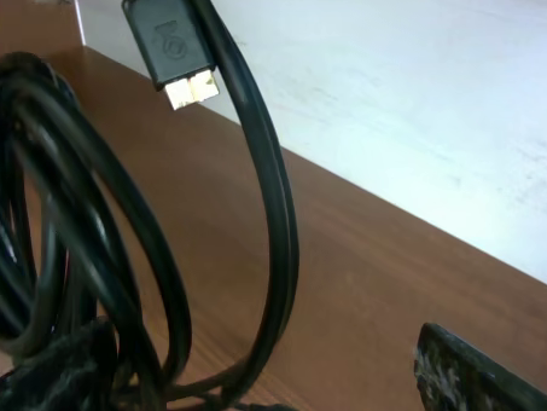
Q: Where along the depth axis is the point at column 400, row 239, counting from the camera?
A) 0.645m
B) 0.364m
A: A
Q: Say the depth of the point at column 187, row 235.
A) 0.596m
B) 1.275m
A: A
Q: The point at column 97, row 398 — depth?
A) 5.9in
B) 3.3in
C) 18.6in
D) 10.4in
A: B
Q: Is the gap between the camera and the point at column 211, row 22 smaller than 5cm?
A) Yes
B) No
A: B
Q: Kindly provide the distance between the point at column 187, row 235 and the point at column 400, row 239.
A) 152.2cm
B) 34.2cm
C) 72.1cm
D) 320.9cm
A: B
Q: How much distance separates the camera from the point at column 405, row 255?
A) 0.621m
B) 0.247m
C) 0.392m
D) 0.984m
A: A
